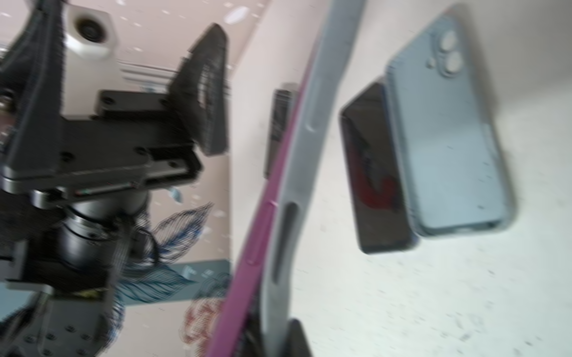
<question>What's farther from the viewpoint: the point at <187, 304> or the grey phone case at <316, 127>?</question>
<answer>Of the point at <187, 304> and the grey phone case at <316, 127>, the one with the larger depth is the point at <187, 304>.</answer>
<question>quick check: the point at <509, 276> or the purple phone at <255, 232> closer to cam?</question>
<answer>Looking at the point at <509, 276> and the purple phone at <255, 232>, the camera sits closer to the purple phone at <255, 232>.</answer>
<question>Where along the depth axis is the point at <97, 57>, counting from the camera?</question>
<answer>The distance between the lens and the point at <97, 57> is 221 mm.</answer>
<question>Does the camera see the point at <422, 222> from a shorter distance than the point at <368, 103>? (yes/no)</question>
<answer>Yes</answer>
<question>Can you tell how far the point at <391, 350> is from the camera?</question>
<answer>In camera coordinates, the point at <391, 350> has a depth of 281 mm.</answer>
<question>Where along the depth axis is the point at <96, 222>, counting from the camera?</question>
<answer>The depth of the point at <96, 222> is 205 mm.</answer>
